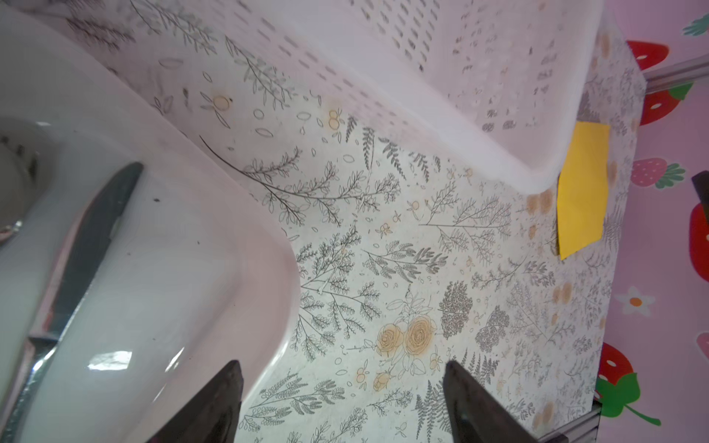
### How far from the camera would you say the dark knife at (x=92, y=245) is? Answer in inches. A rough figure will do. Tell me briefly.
5 inches or so.

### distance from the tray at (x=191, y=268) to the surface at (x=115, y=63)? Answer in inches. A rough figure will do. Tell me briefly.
4 inches

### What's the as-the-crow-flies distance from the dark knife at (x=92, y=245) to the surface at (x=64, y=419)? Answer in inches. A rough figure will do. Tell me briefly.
3 inches

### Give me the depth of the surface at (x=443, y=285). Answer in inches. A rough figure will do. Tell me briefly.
Approximately 11 inches.

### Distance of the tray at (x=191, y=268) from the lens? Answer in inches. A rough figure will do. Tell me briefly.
Close to 6 inches.

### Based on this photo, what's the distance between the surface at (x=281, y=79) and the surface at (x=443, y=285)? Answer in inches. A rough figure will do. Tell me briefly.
About 9 inches apart.

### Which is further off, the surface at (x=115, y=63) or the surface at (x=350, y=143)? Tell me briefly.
It would be the surface at (x=350, y=143).

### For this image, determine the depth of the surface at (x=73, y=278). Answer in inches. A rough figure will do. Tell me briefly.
5 inches, roughly.

